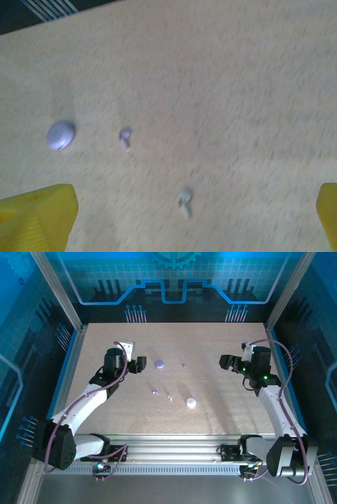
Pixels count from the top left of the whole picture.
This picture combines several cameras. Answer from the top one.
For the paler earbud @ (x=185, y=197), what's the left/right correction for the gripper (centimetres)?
1.1 centimetres left

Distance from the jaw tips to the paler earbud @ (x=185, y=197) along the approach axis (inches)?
5.9 inches

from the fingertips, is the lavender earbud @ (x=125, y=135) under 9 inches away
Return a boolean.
false

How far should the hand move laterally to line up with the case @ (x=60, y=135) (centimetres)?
22.2 centimetres left

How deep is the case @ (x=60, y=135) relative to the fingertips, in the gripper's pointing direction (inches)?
10.6 inches

